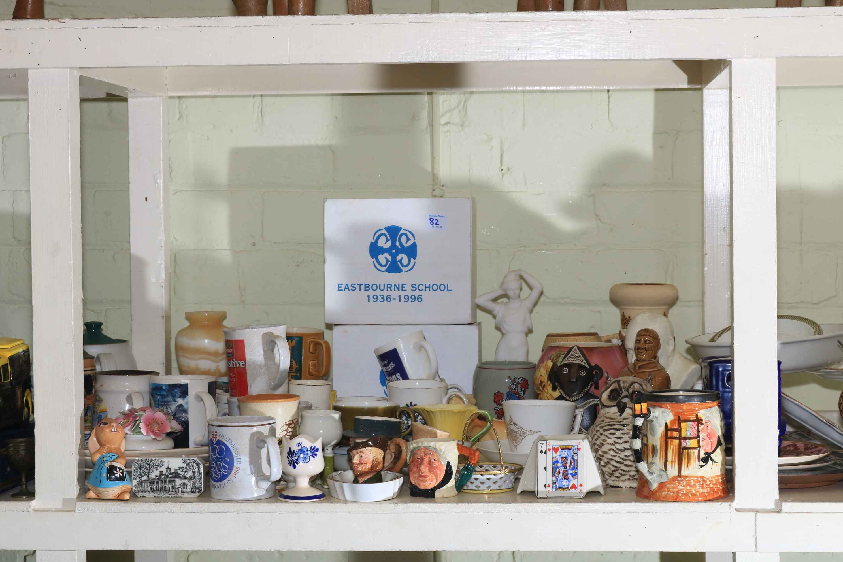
How far back is the white cardboard box with blue logo at (x=399, y=260) relative to the old woman character jug at (x=679, y=445), as seen by the camera? Round it.
Answer:
Roughly 0.4 m.
Between the yellow ceramic jug at (x=447, y=418) and the white nude female figurine at (x=512, y=314), what's the distance? Round it.
Answer:
Roughly 0.4 m.
The ceramic owl figurine at (x=616, y=431) and the second white cardboard box at (x=368, y=368): distance? Round it.
Answer:
Roughly 0.5 m.
Which one is deeper in the image, the spot at (x=807, y=286) or the yellow ceramic jug at (x=447, y=418)?
Answer:
The spot at (x=807, y=286).
